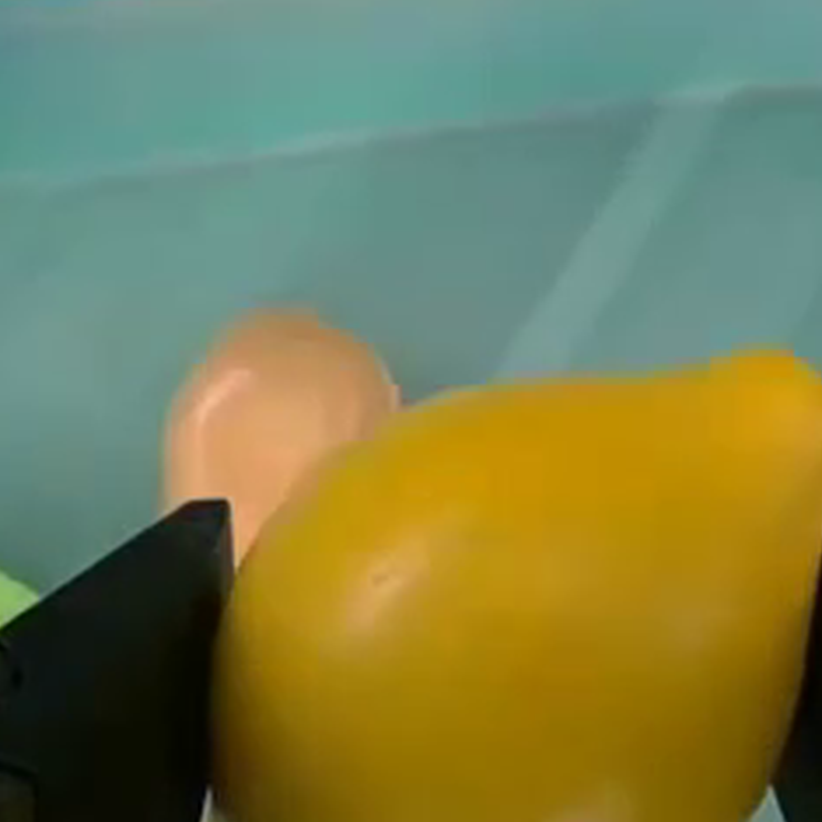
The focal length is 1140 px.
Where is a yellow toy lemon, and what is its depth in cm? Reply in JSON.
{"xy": [522, 638], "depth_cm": 7.5}
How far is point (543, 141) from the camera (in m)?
0.232
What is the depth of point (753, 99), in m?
0.231
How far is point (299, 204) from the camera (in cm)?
23.2
